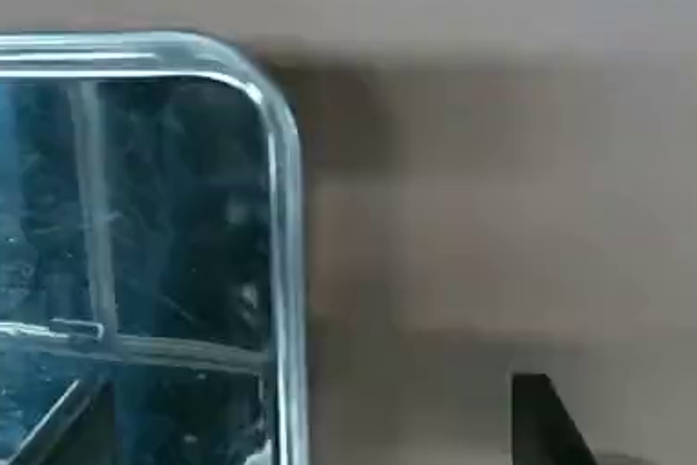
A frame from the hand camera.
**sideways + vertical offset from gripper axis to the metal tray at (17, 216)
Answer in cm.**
Go 8.3 cm left and 2.9 cm up.

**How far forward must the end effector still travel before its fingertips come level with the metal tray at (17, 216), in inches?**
1.4 in or so.

